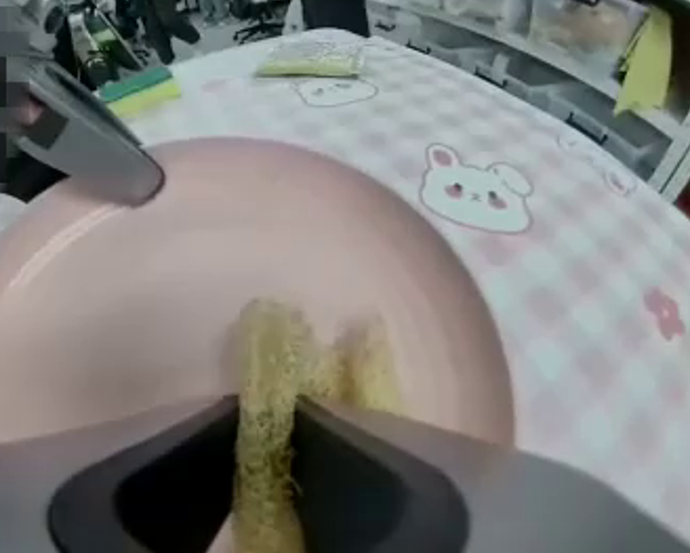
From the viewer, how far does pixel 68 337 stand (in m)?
0.120

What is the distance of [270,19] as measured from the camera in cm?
258.4

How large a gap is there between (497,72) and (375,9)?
985 millimetres

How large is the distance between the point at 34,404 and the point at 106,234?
0.098 m

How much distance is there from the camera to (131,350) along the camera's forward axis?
12.9 centimetres

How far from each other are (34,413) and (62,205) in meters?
0.113

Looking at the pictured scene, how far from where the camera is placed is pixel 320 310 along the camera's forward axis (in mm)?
149

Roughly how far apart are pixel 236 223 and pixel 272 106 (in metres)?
0.170

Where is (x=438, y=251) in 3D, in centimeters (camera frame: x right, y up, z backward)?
(4.1, 1.1, -14.0)

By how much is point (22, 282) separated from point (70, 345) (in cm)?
4.8

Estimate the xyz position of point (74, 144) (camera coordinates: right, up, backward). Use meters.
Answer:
(-0.125, 0.062, -0.106)

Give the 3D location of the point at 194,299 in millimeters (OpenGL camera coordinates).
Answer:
(-74, -13, -145)

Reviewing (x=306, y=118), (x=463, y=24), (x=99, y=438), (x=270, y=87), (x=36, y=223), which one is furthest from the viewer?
(x=463, y=24)

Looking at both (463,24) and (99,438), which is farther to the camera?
(463,24)

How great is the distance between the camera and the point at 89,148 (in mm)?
113

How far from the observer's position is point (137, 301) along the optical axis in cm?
13.8

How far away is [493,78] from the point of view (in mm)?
1349

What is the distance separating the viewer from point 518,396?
0.134m

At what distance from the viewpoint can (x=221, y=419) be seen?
8.4 cm

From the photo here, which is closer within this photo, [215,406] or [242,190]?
[215,406]

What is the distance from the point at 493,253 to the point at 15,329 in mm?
263

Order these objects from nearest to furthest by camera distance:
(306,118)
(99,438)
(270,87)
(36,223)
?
(99,438), (36,223), (306,118), (270,87)

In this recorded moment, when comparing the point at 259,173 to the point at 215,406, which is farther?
the point at 259,173
